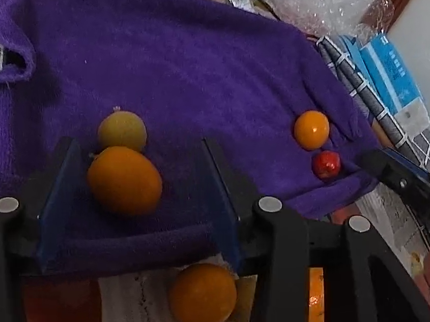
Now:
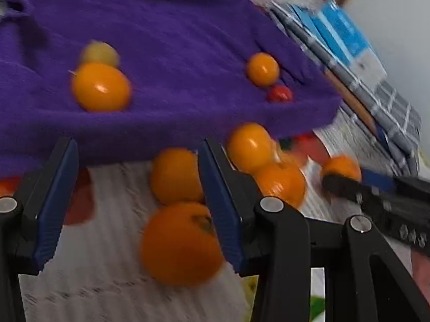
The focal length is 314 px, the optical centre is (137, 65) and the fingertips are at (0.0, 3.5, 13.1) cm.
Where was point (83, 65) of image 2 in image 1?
[100, 150]
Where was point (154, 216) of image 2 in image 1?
out of view
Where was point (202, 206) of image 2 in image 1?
out of view
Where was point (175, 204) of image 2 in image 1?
out of view
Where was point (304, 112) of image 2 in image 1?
[351, 189]
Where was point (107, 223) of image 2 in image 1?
out of view
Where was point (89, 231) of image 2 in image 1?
out of view
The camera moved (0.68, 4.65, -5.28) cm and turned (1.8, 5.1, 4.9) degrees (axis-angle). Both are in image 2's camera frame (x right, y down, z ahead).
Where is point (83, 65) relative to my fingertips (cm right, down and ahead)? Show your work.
Same point in image 1: (100, 150)
Lens distortion: small
With the camera's turn undone = (100, 150) rotated by (-1.8, -5.1, -4.9) degrees = (79, 166)
Parallax in y = 166 - 65 = 101 px
Pixels from centre = 166 - 65 = 101 px
Depth = (focal length · move down - pixels from centre · move ahead) / parallax = (314 · 4.65 - 101 · (-5.28)) / 101 = (1460.1 - (-533.28)) / 101 = 1993.38 / 101 = 19.7 cm
Right of the camera = (x - centre x) · depth / focal length = (83 - 137) · 19.7 / 314 = -3.4 cm
Down from the camera = (y - centre y) · depth / focal length = (65 - 65) · 19.7 / 314 = 0.0 cm
From the fingertips = (right, down, depth) - fingertips = (-3.4, 0.0, 19.7) - (0.0, 3.5, 13.1) = (-3.4, -3.5, 6.6) cm
Between the fingers? no
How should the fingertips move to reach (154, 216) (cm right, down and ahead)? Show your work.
Same point in image 1: out of view, so can't triangulate
Estimated depth ≈ 13.2 cm
Right of the camera ≈ 0.8 cm
Down from the camera ≈ 6.9 cm
From the fingertips = (right, down, depth) - fingertips = (0.8, 6.9, 13.2) - (0.0, 3.5, 13.1) = (0.8, 3.4, 0.1) cm
Between the fingers? no
